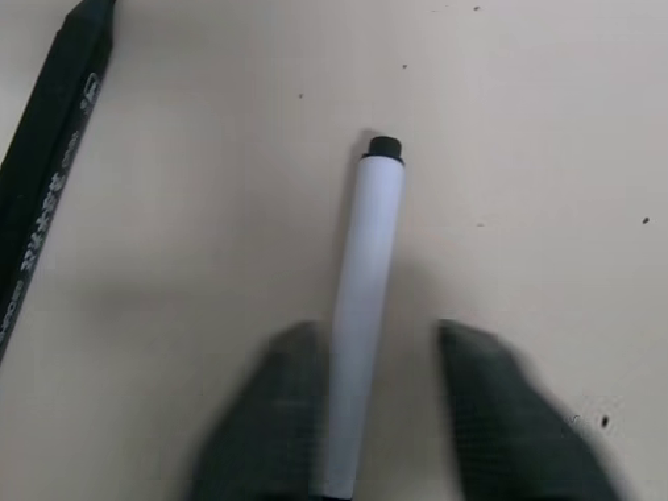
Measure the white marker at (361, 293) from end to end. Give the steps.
Physical size ≈ 7.1 cm
Edge pixels: (328, 496), (387, 137)
Size in the image = √((387 − 328)² + (496 − 137)²) = 364 px
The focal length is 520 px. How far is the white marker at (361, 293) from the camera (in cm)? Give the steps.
Distance = focal length × physical size / size in the image = 520 × 7.1 / 364 = 10.1 cm
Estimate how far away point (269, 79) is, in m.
0.113
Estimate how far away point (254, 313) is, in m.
0.102
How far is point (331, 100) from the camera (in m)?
0.112
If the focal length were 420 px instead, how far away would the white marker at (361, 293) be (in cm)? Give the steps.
Distance = focal length × physical size / size in the image = 420 × 7.1 / 364 = 8.2 cm
